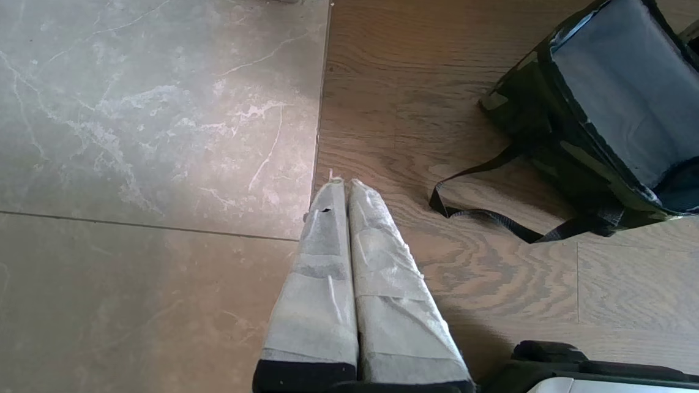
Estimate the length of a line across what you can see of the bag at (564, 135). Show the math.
Real size ≈ 29.8 cm
Opposite edges: (564, 21), (564, 237)
Size in the image = 237 - 21 = 216 px
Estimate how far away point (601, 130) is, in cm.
65.1
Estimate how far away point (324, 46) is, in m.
0.67
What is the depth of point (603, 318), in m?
0.61
